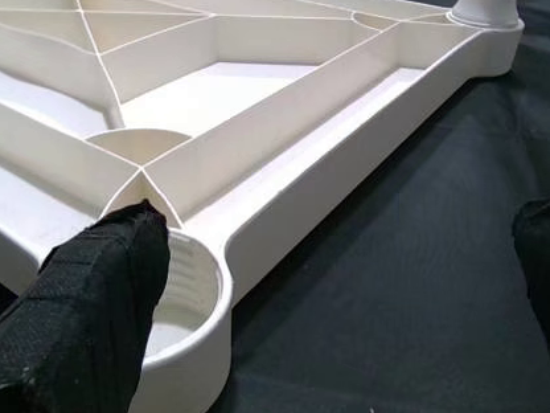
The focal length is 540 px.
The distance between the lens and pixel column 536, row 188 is 10 inches.
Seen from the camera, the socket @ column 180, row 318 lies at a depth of 7 inches.
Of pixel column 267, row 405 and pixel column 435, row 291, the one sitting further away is pixel column 435, row 291.
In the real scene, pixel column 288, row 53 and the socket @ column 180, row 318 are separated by 11 inches, point to point.
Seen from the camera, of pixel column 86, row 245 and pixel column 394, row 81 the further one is pixel column 394, row 81.
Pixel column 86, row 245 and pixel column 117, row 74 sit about 11 inches from each other.
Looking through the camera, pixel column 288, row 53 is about 16 inches away.
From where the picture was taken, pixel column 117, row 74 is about 13 inches away.
